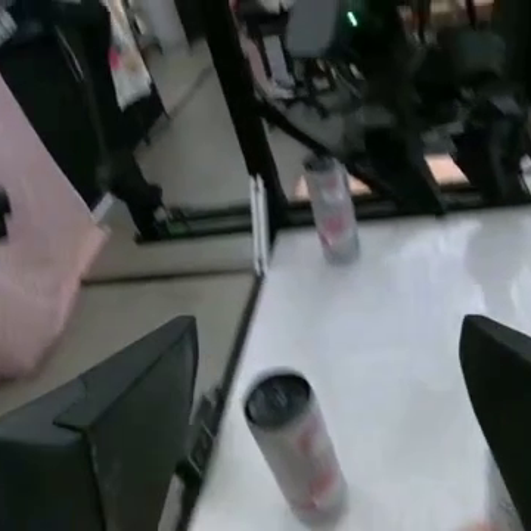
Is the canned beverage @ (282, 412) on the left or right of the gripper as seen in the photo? Left
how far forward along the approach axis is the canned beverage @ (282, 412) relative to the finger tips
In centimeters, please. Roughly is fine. Around 20 centimeters
